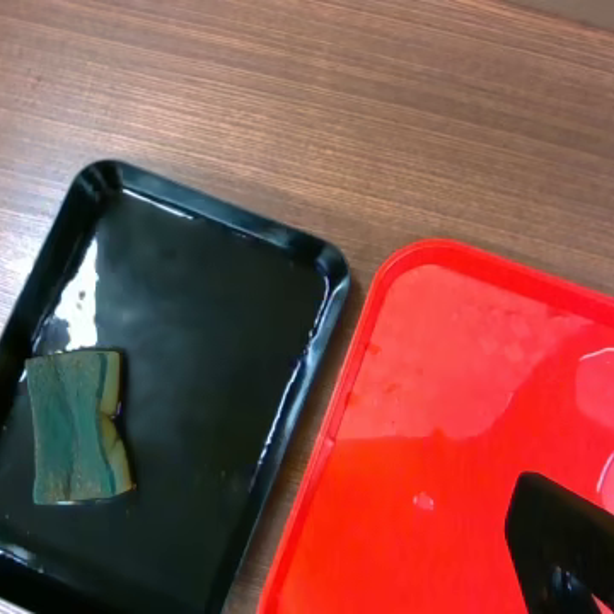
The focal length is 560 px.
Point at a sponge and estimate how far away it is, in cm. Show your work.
Position in the image: (81, 428)
Edges: (71, 352), (84, 502)
Size in the image = sqrt((84 - 71)**2 + (502 - 352)**2) = 151 px
True size ~ 9.7 cm
Depth = focal length * true size / size in the image = 560 * 9.7 / 151 = 36.0 cm
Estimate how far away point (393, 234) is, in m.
0.38
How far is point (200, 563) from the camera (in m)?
0.35
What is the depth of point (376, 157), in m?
0.39
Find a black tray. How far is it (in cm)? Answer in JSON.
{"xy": [200, 290], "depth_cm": 37.6}
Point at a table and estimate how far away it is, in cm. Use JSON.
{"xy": [256, 558], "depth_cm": 35.1}
